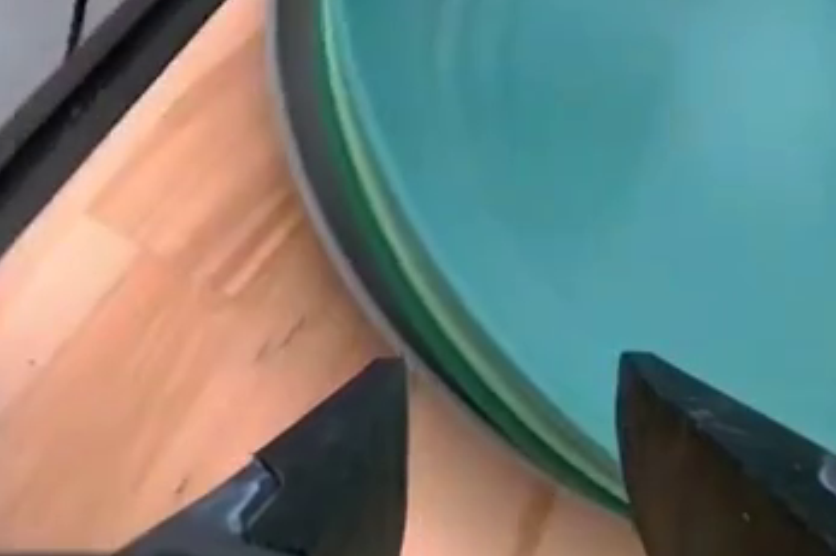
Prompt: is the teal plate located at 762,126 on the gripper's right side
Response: yes

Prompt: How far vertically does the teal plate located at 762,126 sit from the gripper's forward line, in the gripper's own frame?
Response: up 0.5 inches

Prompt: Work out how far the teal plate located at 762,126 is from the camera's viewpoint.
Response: 9.2 inches

